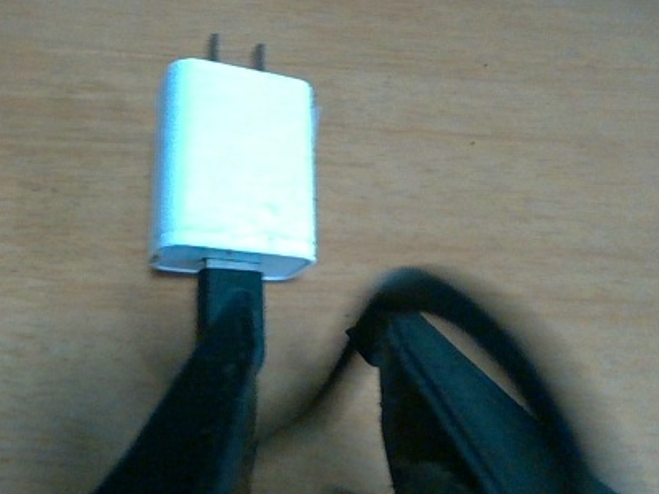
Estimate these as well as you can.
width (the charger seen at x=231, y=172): 1.6in
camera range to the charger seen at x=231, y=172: 6.2in
